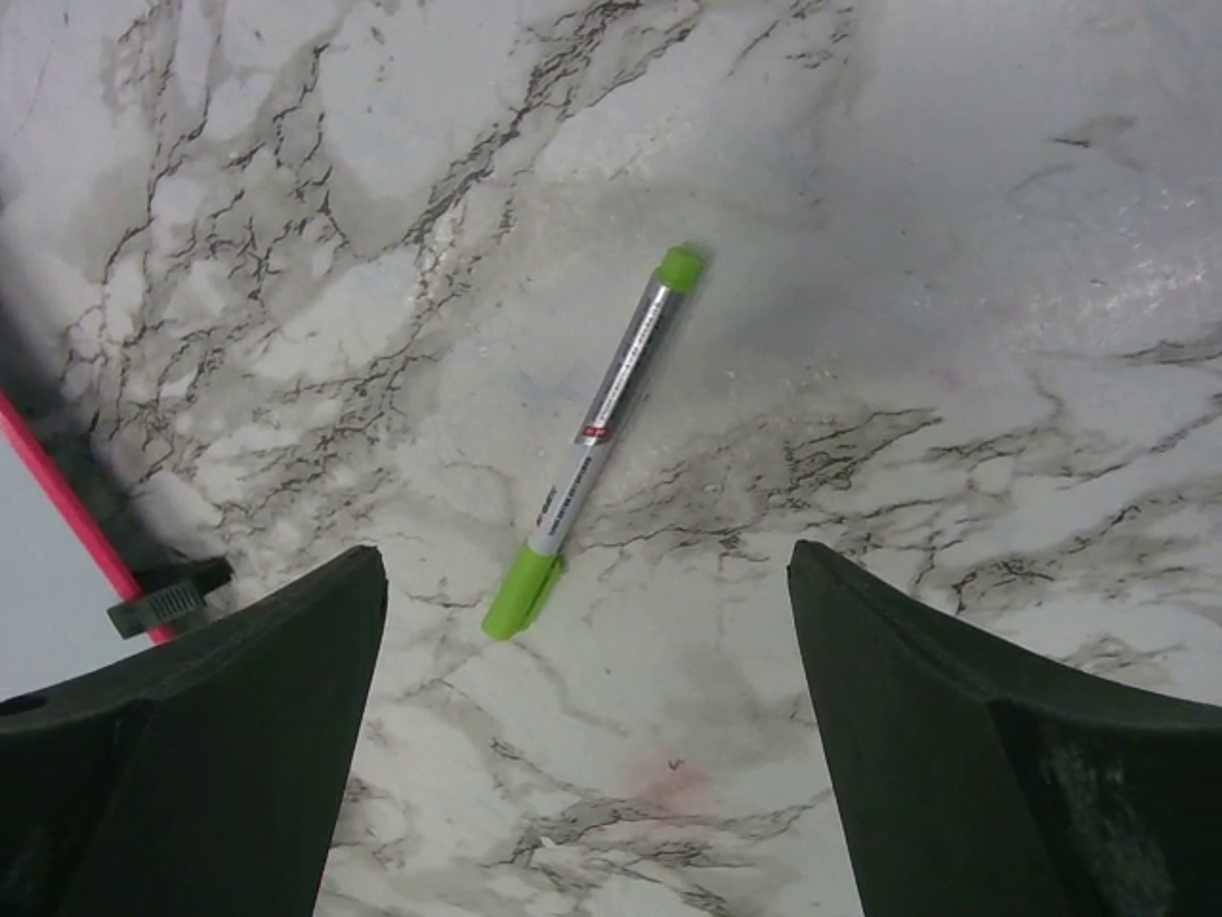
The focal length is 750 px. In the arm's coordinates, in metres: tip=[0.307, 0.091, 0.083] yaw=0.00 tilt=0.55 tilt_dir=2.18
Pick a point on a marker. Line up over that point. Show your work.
Marker: at (531, 574)
Going straight down, the gripper lands at: (676, 434)
Gap right in the picture ≈ -0.043 m
Gap up in the picture ≈ -0.049 m
Picture right, in the arm's axes = (cos(yaw), sin(yaw)) = (cos(0.00), sin(0.00)) = (1.000, 0.000)
Picture up, in the arm's axes = (-sin(yaw), cos(yaw)) = (0.000, 1.000)
Move = gap right × picture right + gap up × picture up = -0.043 × (1.000, 0.000) + (-0.049) × (0.000, 1.000) = (-0.043, -0.049) m
New position = tip + move = (0.307, 0.091) + (-0.043, -0.049) = (0.264, 0.042) m
Length of the move = √((-0.043)² + (-0.049)²) = 0.065 m
Lined up already (within 0.02 m)? 0.065 ≥ 0.02, so no
